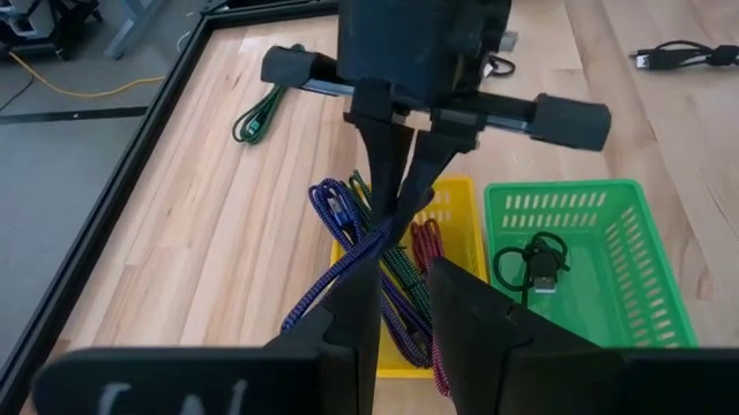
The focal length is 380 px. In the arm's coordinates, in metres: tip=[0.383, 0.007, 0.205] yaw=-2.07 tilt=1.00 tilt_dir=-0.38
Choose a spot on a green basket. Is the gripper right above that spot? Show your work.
Green basket: at (624, 213)
Spot straight below the gripper: (437, 402)
Offset right in the image ≈ 0.156 m
Offset up in the image ≈ 0.118 m
Image right, in the arm's axes = (cos(yaw), sin(yaw)) = (cos(-2.07), sin(-2.07)) = (-0.479, -0.878)
Image up, in the arm's axes = (-sin(yaw), cos(yaw)) = (0.878, -0.479)
Move = offset right × image right + offset up × image up = 0.156 × (-0.479, -0.878) + 0.118 × (0.878, -0.479) = (0.029, -0.193) m
Target = tip + move = (0.383, 0.007) + (0.029, -0.193) = (0.412, -0.186) m
Length of the move = √(0.029² + (-0.193)²) = 0.195 m
Lined up (within 0.02 m)? 0.195 ≥ 0.02, so no
